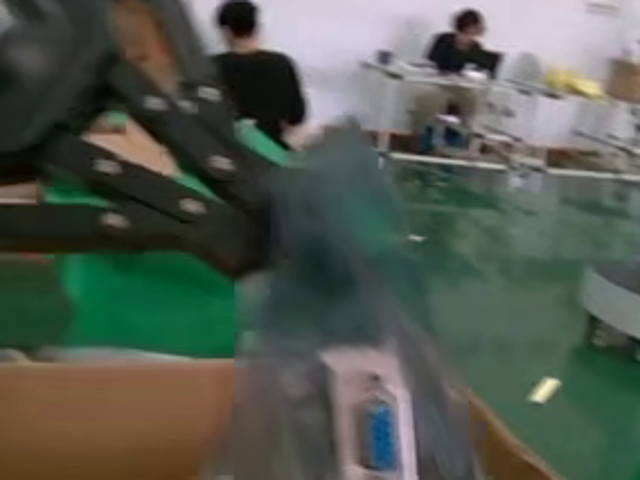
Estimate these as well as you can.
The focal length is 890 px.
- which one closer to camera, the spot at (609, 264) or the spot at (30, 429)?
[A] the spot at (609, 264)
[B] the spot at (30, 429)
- B
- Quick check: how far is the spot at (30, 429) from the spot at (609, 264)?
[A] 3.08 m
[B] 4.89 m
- A
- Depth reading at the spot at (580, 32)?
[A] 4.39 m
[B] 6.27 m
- B
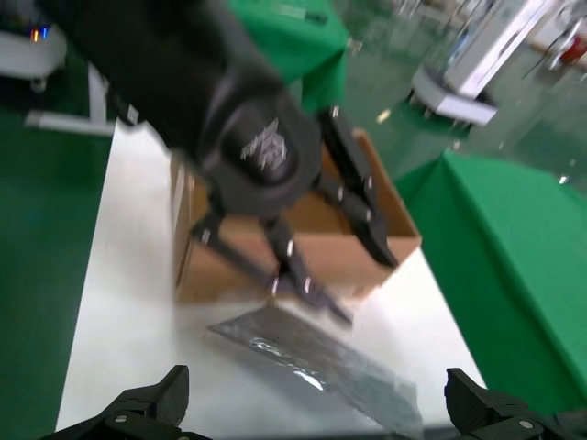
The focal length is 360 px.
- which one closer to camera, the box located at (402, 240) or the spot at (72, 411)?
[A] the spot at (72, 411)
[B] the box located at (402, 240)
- A
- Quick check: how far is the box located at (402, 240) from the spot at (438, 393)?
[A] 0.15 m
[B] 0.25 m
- B
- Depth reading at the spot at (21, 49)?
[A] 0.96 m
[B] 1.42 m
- B
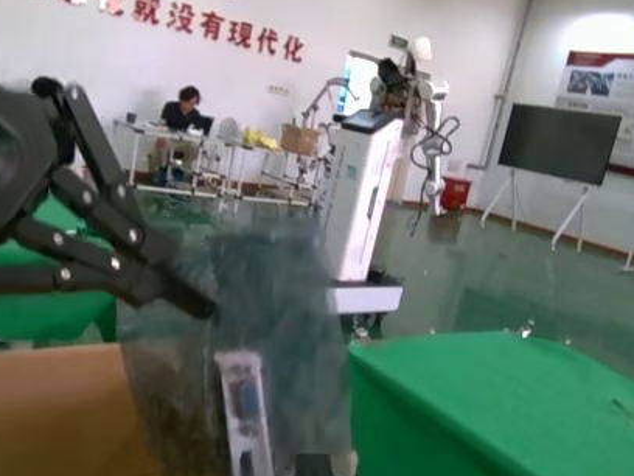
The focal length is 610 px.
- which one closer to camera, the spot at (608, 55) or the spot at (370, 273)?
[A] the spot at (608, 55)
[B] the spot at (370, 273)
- B
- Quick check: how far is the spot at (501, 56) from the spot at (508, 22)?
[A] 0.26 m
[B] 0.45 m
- B
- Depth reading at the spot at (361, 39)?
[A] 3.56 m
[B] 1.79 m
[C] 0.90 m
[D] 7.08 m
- D
